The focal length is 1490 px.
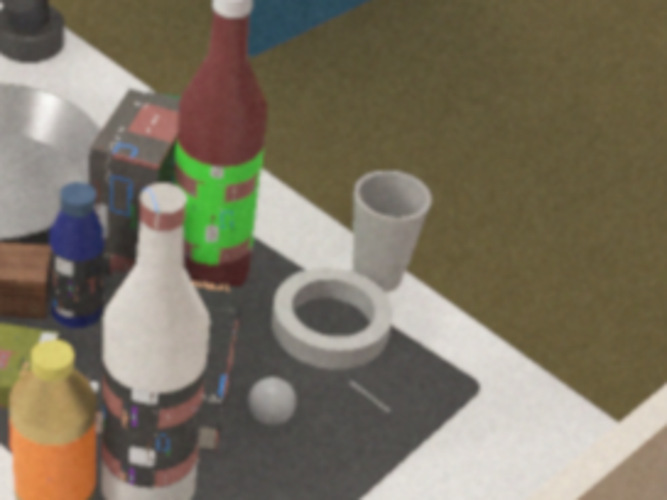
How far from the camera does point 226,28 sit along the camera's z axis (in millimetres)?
1207

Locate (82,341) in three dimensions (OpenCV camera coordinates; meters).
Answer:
(-0.222, 0.081, 1.304)

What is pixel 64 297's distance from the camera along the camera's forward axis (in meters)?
1.292

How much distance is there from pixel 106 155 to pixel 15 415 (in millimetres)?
283

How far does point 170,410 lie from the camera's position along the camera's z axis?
108.5 centimetres

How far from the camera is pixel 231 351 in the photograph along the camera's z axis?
1279mm

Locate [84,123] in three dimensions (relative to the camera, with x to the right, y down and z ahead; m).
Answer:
(-0.247, -0.125, 1.475)

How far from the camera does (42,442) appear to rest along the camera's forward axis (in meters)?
1.088

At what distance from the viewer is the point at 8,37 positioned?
1.586m

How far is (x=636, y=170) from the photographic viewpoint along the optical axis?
105.91 inches

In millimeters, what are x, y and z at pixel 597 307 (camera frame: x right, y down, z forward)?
(418, 93, 2406)

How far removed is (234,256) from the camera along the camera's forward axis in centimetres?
134.5

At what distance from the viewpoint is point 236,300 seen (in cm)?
132.6
